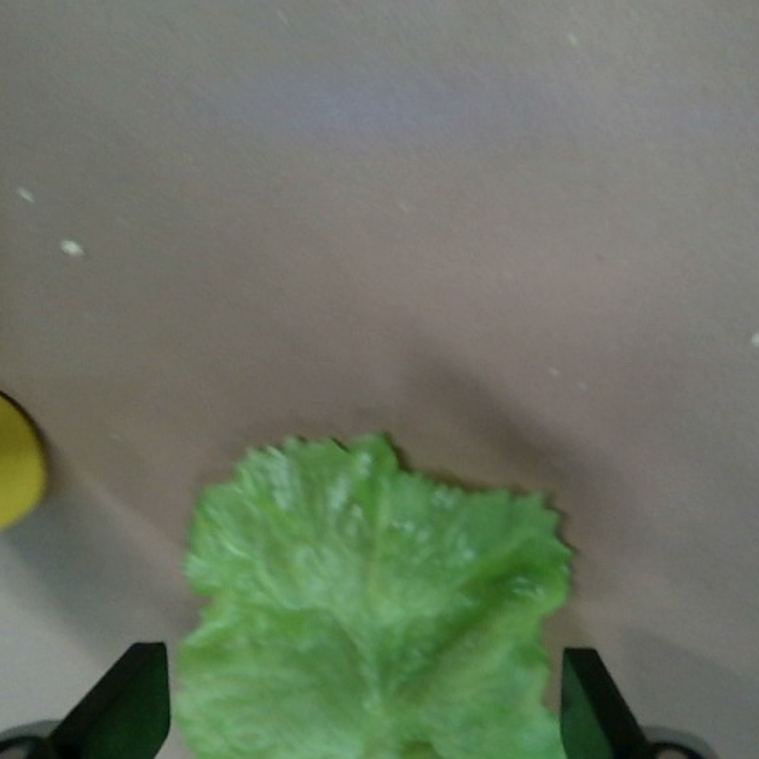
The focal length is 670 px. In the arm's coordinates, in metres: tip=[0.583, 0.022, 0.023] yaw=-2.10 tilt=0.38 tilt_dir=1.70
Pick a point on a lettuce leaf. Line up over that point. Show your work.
Lettuce leaf: pixel (373, 631)
Going straight down, the gripper lands at: (385, 633)
Error right in the image: about -0.004 m
Error up in the image: about 0.000 m
Image right, in the arm's axes = (cos(yaw), sin(yaw)) = (cos(-2.10), sin(-2.10)) = (-0.505, -0.863)
Image up, in the arm's axes = (-sin(yaw), cos(yaw)) = (0.863, -0.505)
Move = error right * image right + error up * image up = -0.004 * (-0.505, -0.863) + 0.000 * (0.863, -0.505) = (0.002, 0.003) m
Goal = tip + move = (0.583, 0.022) + (0.002, 0.003) = (0.585, 0.025) m
Distance to move = sqrt(0.002^2 + 0.003^2) = 0.004 m
Lined up before the move (within 0.02 m)? 0.004 < 0.02, so yes
